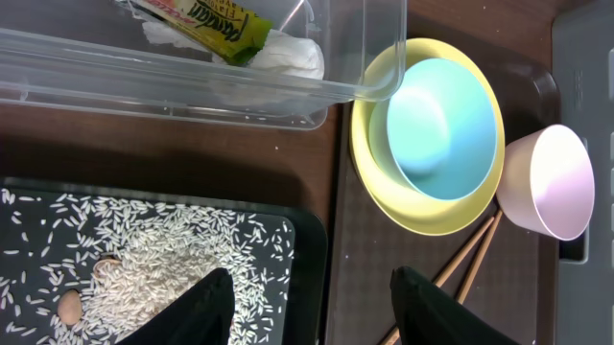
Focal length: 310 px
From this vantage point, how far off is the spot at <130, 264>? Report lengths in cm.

20.6 cm from the camera.

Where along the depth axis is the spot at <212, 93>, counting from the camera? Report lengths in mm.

That's 195 mm.

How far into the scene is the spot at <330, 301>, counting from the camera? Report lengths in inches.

About 10.3 in.

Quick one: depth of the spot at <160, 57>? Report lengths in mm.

About 135 mm.

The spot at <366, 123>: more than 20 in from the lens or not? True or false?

false

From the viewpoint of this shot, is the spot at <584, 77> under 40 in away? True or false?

true

